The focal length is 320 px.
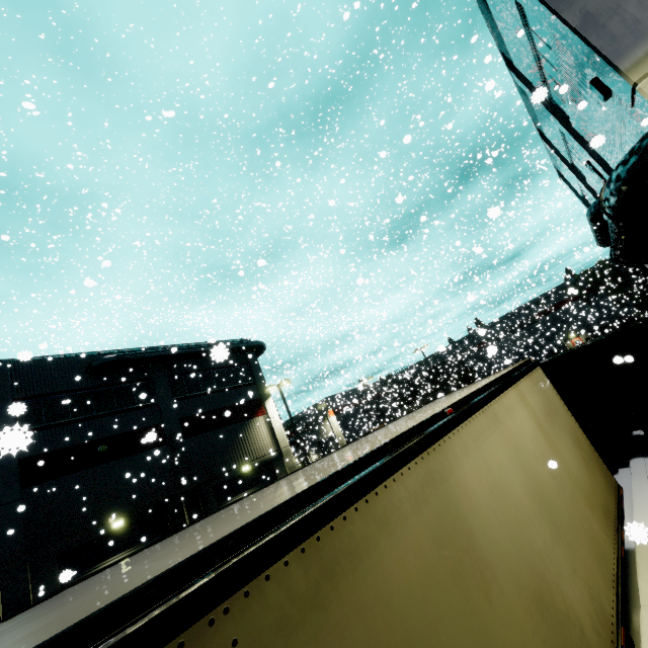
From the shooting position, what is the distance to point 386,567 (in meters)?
2.03

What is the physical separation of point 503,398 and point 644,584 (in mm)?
3893

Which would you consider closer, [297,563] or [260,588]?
[260,588]

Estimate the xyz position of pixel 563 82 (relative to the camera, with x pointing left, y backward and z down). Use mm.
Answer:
(-7529, -10188, -7593)

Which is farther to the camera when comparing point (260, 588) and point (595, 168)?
point (595, 168)

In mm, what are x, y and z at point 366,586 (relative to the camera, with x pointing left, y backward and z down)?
(-244, -1883, 1527)

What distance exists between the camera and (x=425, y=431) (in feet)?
10.2

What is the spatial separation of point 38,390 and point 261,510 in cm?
2273

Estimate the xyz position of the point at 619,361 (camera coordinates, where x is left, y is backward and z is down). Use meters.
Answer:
(-5.98, -6.56, 0.77)

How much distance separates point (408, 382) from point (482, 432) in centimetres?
5897

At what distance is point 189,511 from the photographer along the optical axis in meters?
19.8

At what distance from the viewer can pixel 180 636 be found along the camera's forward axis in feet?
4.21

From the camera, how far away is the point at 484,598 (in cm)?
243

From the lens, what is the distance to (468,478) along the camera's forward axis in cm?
311

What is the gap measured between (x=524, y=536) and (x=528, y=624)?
78 cm

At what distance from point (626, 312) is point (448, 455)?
2467 inches

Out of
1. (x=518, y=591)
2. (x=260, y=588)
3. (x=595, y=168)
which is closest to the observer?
(x=260, y=588)

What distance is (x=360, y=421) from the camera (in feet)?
203

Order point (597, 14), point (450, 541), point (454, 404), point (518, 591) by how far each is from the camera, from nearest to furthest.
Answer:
point (450, 541)
point (518, 591)
point (454, 404)
point (597, 14)

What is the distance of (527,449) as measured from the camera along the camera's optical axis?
14.2 ft

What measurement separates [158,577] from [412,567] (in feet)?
5.35

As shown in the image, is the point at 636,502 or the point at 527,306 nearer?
the point at 636,502

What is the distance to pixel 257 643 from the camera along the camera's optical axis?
1.43 meters
